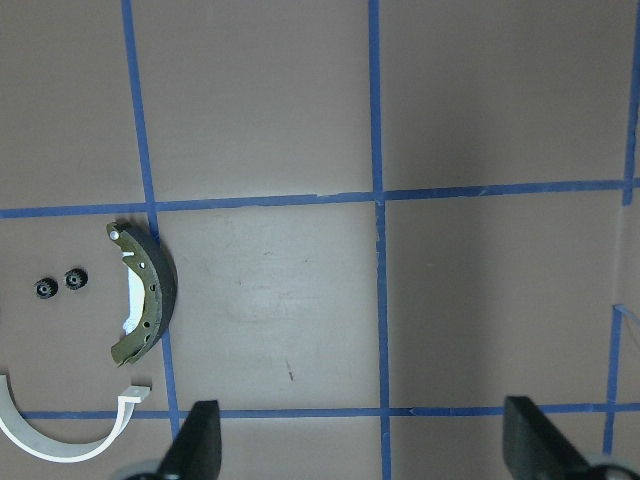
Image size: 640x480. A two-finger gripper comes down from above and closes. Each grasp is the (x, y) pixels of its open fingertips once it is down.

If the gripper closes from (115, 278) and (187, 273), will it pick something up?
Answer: Yes

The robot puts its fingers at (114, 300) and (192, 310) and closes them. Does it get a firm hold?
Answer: Yes

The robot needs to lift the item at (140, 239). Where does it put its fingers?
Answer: [[122, 291], [183, 296]]

